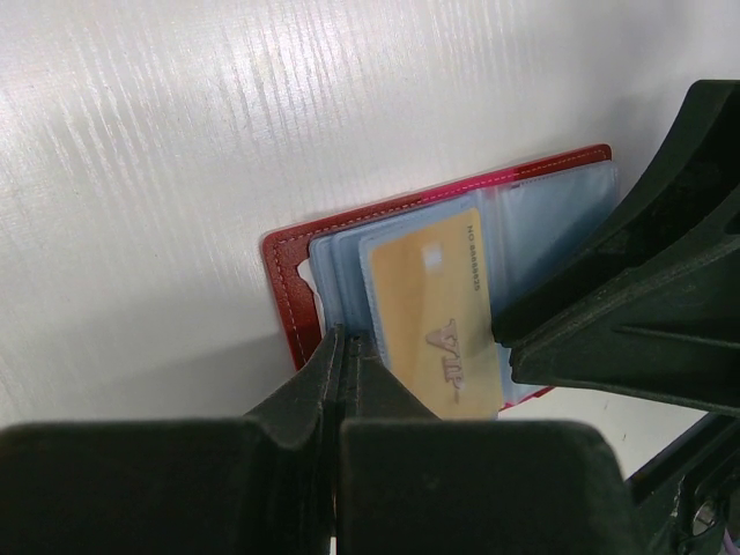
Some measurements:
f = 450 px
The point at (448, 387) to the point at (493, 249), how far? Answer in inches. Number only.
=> 2.2
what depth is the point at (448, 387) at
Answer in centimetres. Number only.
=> 16.8
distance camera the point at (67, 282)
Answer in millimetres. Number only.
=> 117
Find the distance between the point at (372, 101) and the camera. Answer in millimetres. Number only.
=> 146
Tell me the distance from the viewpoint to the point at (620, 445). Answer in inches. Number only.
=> 10.6
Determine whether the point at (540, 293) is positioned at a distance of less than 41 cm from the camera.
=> Yes
